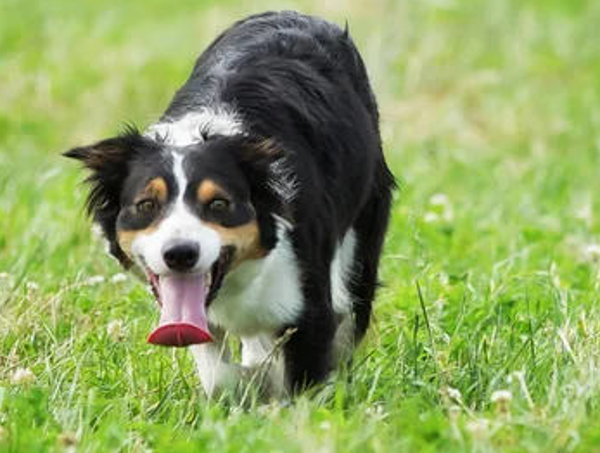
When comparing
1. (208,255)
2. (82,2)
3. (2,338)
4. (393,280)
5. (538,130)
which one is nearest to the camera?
(208,255)

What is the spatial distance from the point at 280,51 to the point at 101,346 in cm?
118

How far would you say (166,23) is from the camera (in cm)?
2567

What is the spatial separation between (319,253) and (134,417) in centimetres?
77

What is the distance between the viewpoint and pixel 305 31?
11.5 metres

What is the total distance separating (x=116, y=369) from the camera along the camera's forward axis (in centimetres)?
1070

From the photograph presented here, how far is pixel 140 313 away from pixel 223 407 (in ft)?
6.79

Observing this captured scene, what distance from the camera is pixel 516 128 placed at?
19144mm

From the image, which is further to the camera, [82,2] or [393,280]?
[82,2]

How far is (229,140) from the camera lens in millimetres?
9588

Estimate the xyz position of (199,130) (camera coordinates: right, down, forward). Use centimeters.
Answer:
(-31, -29, 992)

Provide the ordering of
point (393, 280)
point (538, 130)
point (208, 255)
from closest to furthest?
point (208, 255)
point (393, 280)
point (538, 130)

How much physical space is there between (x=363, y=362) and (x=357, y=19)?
11.3m

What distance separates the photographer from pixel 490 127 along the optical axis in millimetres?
19363

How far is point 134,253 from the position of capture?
31.4ft

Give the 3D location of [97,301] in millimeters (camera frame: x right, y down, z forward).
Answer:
(-759, 282, 12226)

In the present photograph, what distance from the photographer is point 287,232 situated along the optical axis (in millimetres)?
9922

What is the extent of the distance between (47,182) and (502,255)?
11.5 ft

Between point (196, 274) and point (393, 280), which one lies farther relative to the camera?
point (393, 280)

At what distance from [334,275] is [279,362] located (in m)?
0.89

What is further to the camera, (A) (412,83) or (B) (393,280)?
(A) (412,83)

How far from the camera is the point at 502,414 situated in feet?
29.8

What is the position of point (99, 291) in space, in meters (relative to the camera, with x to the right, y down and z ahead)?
(-0.77, 0.25, 12.46)
